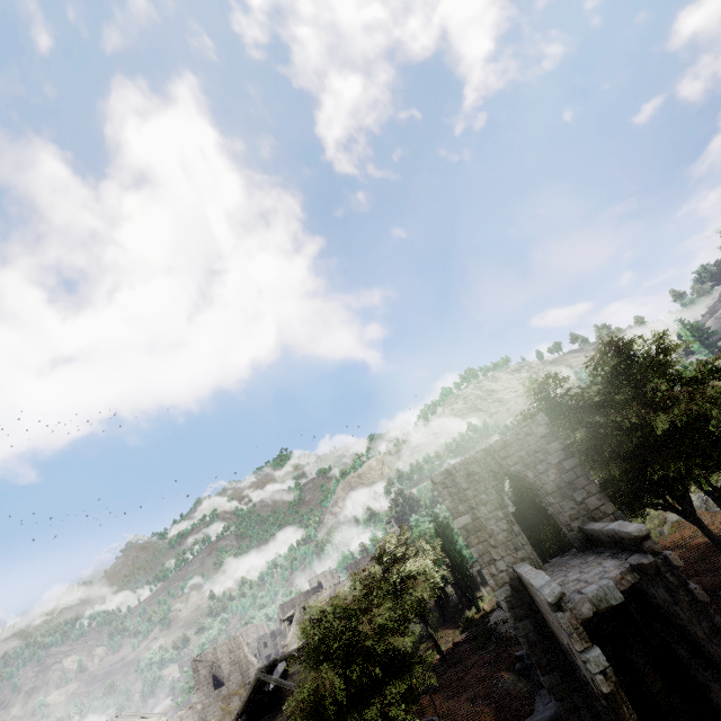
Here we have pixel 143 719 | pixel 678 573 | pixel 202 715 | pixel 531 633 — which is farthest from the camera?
pixel 143 719

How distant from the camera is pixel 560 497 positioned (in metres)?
15.3

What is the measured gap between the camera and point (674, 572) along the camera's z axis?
987 centimetres

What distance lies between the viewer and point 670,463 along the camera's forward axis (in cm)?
1327

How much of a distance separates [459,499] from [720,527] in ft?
53.6

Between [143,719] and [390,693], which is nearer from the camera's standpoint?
[390,693]

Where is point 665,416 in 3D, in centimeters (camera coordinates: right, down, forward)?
(1111, 203, 1314)

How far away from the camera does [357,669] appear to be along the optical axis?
12.9 m

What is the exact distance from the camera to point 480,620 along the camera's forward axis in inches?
1068

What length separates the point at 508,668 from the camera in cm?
1931

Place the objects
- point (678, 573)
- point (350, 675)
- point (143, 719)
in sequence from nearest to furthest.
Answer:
point (678, 573)
point (350, 675)
point (143, 719)

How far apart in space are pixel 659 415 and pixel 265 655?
8057cm

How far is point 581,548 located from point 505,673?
10154mm

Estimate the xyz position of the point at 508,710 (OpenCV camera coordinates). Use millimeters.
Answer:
(6479, 15298, 15766)

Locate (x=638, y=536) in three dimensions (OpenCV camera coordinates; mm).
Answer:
(7920, 5028, 10281)

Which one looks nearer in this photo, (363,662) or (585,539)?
(363,662)

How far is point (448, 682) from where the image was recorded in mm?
20750

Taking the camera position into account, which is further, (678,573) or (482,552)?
(482,552)

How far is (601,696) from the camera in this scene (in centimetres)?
895

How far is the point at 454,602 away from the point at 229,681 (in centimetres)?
2903

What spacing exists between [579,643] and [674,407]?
928 cm

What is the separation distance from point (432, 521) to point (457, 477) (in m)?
20.8

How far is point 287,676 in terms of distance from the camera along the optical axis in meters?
30.0
